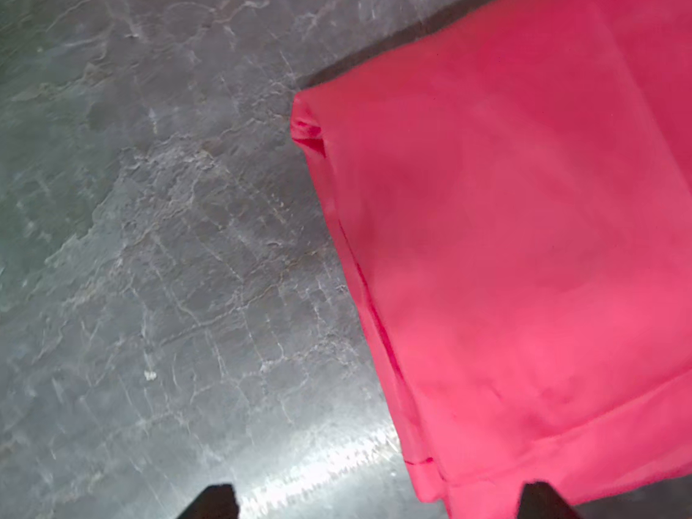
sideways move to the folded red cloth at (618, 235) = 10.4 cm to the right
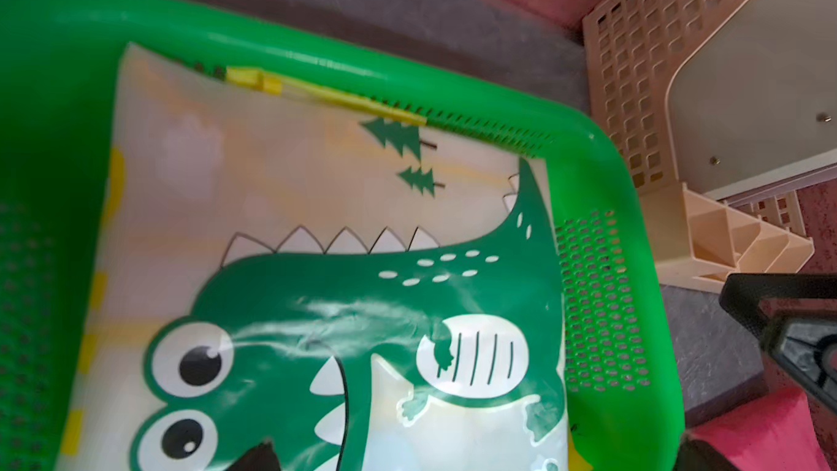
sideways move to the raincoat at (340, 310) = 6.2 cm to the left
